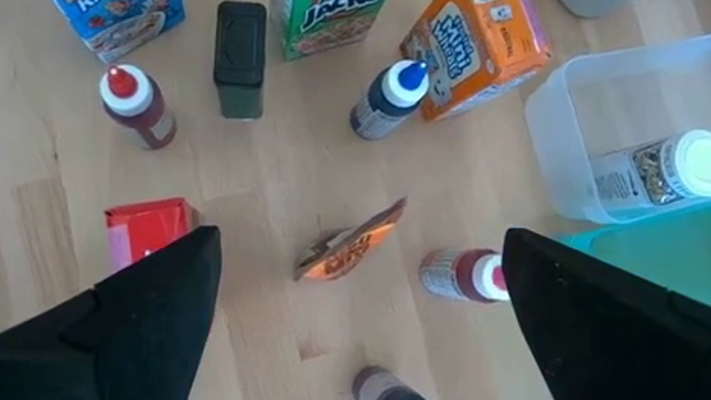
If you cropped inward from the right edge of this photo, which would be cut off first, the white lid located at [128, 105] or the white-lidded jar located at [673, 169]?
The white-lidded jar.

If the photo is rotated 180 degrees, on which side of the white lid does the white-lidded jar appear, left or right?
Left.

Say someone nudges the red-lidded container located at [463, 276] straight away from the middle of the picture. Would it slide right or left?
Right.

